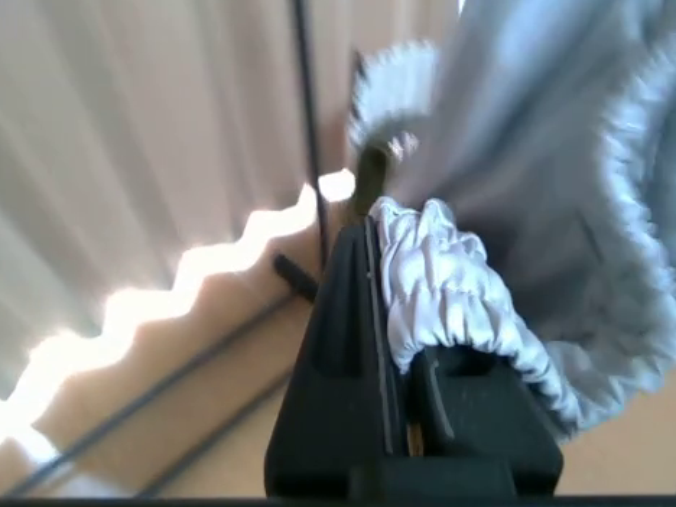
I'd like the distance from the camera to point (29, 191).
roughly 76.1 centimeters
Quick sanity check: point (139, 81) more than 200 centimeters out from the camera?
no
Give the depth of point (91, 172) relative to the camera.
roughly 80.8 centimeters
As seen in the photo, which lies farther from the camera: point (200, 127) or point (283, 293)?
point (283, 293)
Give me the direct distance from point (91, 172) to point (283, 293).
roughly 45.4 centimeters
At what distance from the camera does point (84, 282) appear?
roughly 90.9 centimeters
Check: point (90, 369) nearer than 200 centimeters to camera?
yes
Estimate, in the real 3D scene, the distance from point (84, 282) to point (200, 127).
roughly 37.3 centimeters
